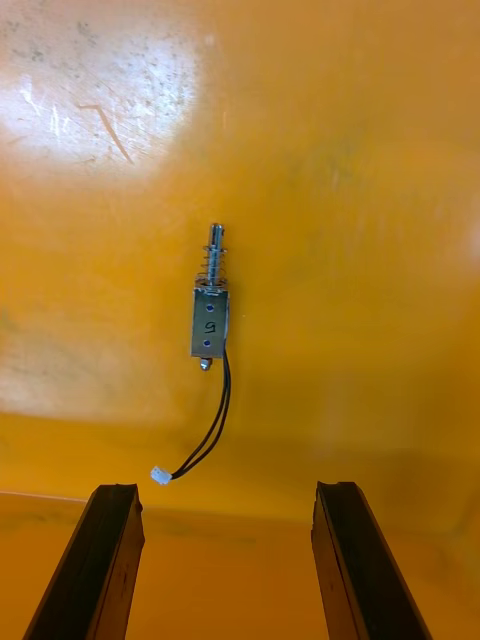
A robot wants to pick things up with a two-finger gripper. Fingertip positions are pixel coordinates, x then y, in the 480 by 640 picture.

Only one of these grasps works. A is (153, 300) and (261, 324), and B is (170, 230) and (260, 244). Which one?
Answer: A

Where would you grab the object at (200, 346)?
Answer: [[166, 295], [253, 302]]

